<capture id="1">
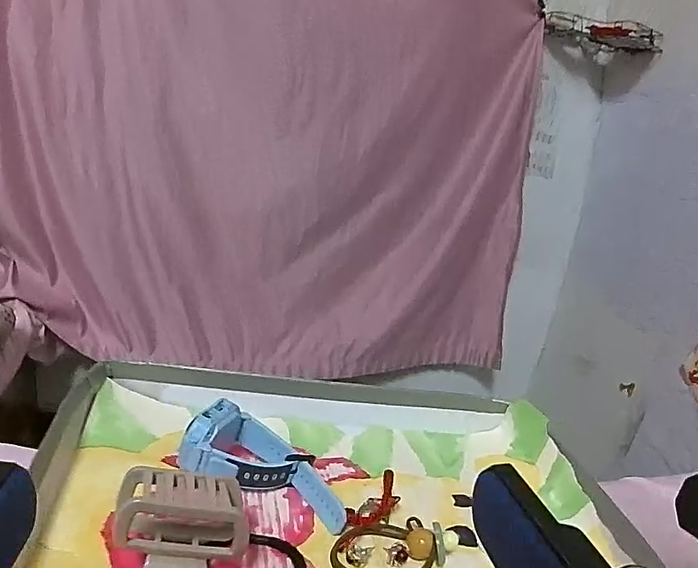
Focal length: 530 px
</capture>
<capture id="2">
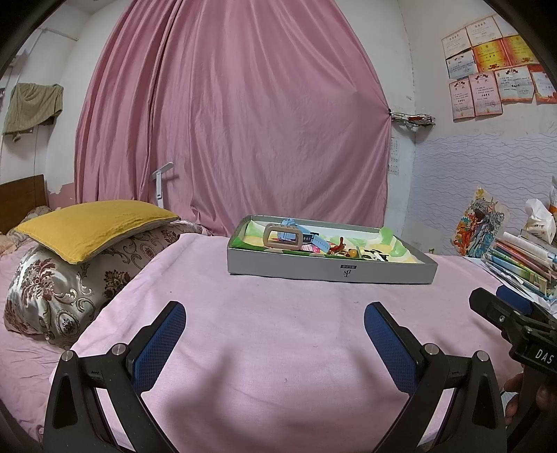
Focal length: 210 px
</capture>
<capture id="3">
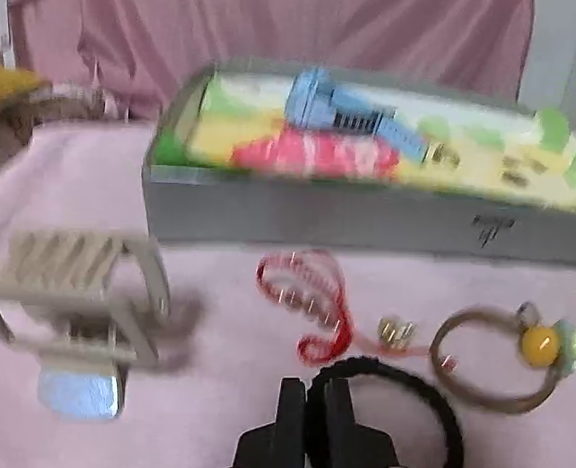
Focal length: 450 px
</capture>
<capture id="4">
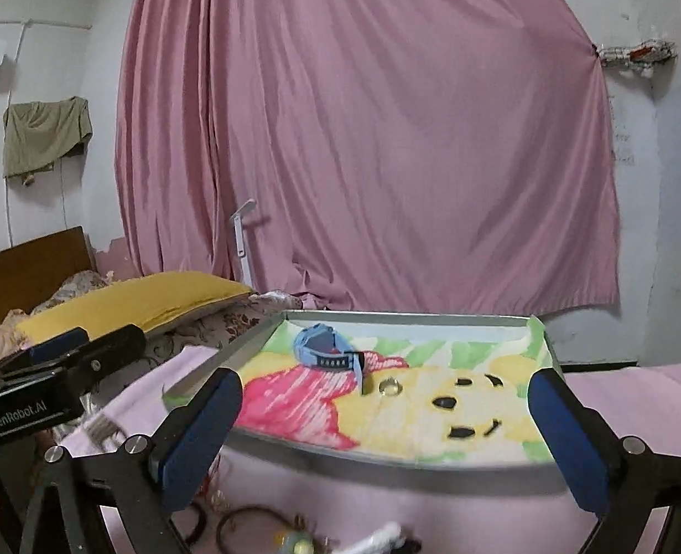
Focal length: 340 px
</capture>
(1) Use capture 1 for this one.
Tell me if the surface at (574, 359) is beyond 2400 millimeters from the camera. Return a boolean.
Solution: false
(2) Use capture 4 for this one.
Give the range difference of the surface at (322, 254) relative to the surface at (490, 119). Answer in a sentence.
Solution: Subtracting the depth of the surface at (490, 119) from that of the surface at (322, 254) gives 407 millimeters.
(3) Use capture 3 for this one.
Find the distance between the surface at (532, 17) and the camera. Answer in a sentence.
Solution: The surface at (532, 17) appears at a camera distance of 1093 millimeters.
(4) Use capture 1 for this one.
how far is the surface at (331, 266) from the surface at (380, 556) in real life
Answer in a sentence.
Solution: The distance separating the surface at (380, 556) and the surface at (331, 266) is roughly 1015 millimeters.
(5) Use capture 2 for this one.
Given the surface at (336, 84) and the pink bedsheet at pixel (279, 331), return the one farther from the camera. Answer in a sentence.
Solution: Looking at the surface at (336, 84) and the pink bedsheet at pixel (279, 331), the one further back is the surface at (336, 84).
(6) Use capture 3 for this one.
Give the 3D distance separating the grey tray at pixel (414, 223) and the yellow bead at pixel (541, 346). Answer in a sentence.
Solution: The direct distance between the grey tray at pixel (414, 223) and the yellow bead at pixel (541, 346) works out to 80 millimeters.
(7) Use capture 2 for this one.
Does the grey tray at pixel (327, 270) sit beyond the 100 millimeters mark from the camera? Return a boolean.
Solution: true
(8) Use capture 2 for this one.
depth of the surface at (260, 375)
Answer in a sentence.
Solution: The surface at (260, 375) has a depth from the camera of 140 millimeters.
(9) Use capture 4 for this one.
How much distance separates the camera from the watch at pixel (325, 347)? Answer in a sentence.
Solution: The distance from the camera to the watch at pixel (325, 347) is 387 millimeters.
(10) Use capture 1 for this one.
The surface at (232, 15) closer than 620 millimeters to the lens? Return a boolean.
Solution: false
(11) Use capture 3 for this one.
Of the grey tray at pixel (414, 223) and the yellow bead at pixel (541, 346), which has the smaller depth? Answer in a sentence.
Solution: Measured from the camera, the closer of the grey tray at pixel (414, 223) and the yellow bead at pixel (541, 346) is the yellow bead.
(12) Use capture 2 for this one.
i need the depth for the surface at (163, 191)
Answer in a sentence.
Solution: The camera is separated from the surface at (163, 191) by 1282 millimeters.
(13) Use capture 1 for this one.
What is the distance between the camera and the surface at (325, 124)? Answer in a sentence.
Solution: Relative to the camera, the surface at (325, 124) sits at a depth of 1157 millimeters.
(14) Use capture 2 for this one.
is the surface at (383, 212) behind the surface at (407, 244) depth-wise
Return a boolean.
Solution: true
